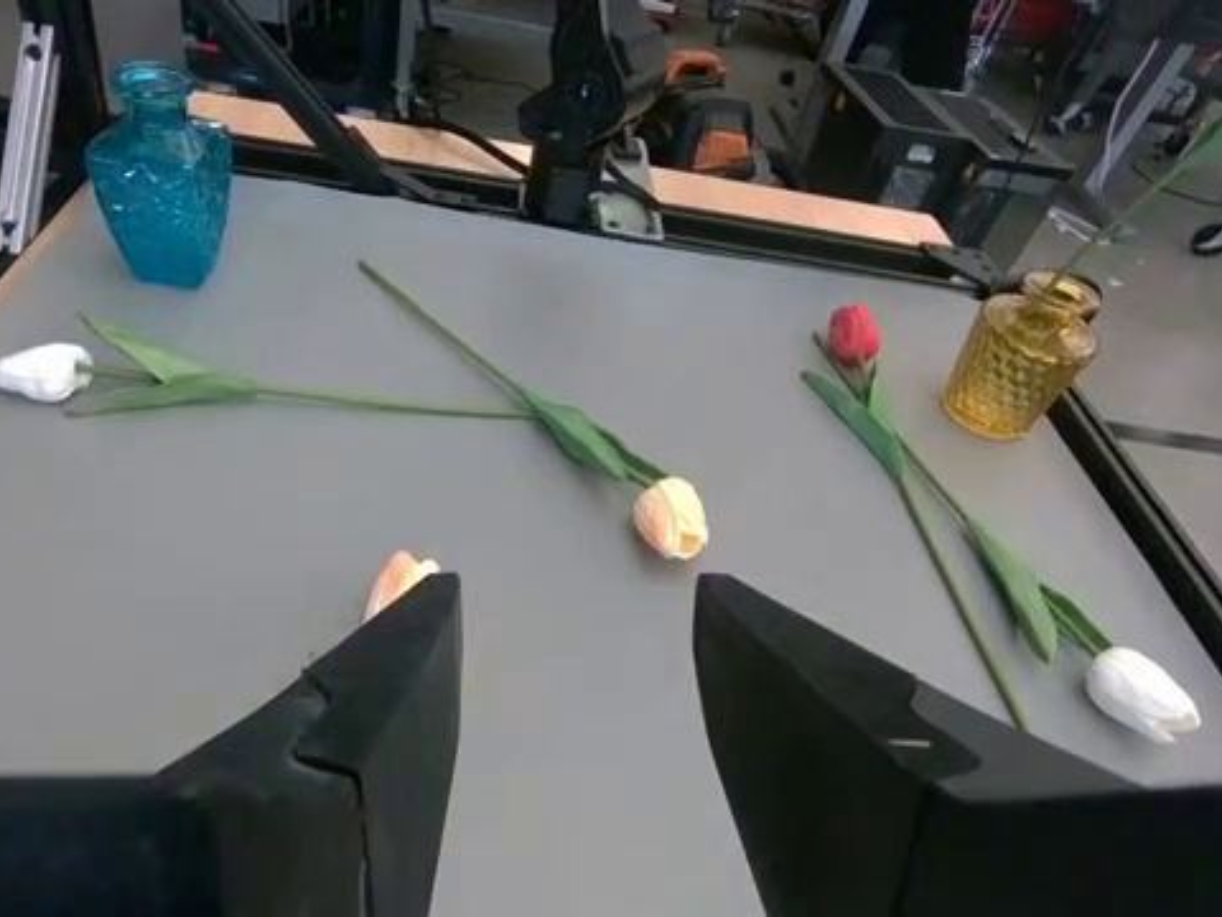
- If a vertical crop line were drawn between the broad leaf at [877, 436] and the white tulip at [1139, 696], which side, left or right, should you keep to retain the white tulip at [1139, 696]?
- Right.
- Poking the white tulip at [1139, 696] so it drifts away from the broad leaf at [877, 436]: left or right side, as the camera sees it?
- Left.
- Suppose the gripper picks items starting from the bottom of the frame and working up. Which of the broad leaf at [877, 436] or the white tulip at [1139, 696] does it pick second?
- The broad leaf.
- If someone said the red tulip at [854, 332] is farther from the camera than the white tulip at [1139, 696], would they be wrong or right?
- Right.
